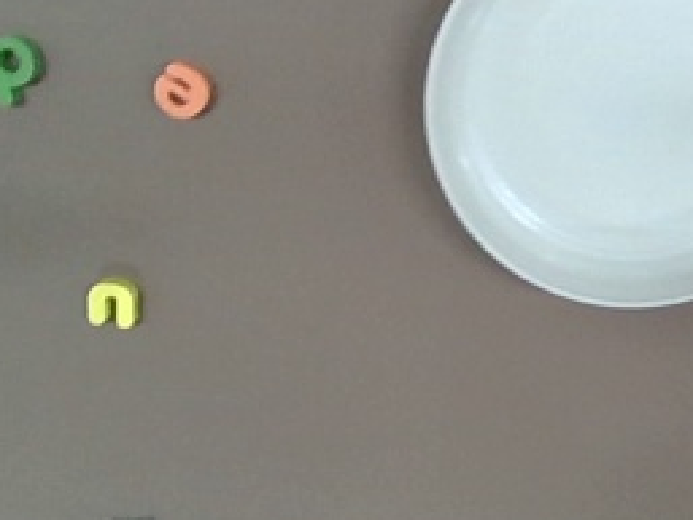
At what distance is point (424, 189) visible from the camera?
0.522 m

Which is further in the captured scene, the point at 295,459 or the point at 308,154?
the point at 295,459

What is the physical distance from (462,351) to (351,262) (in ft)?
0.243

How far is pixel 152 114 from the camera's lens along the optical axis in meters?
0.532

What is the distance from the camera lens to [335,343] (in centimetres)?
56.1

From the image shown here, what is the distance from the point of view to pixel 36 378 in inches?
23.55

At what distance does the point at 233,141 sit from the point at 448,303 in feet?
0.443

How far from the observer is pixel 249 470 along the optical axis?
597mm

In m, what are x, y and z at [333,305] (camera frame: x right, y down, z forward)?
(-0.005, 0.023, 0.553)

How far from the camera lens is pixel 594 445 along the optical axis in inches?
21.88

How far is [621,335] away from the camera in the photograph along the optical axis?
53.1 centimetres

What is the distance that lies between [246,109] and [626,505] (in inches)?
11.51

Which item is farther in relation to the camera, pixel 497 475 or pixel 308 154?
pixel 497 475

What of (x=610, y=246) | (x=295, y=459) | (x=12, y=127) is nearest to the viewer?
(x=610, y=246)

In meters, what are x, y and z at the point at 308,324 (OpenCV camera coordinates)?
(-0.017, 0.033, 0.560)

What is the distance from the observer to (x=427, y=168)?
20.38 inches

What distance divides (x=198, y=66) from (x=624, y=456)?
11.78 inches

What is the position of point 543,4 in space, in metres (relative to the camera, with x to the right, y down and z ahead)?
(0.091, -0.119, 0.474)

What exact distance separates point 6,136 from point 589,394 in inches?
12.66

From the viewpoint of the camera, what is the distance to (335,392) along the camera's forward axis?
571 millimetres

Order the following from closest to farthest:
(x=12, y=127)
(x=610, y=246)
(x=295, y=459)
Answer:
(x=610, y=246)
(x=12, y=127)
(x=295, y=459)

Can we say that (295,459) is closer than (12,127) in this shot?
No

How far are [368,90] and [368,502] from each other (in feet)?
0.756
